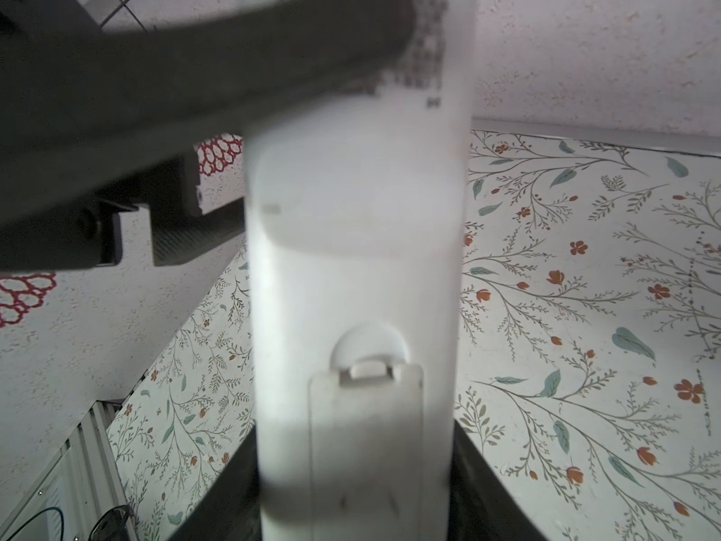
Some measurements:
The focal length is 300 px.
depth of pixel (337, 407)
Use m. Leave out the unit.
0.06
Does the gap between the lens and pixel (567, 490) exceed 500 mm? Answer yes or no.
no
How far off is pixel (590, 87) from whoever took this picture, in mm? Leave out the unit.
376
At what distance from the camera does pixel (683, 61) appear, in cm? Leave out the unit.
31
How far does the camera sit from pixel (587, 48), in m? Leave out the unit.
0.35
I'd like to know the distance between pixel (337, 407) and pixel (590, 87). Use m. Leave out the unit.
0.49
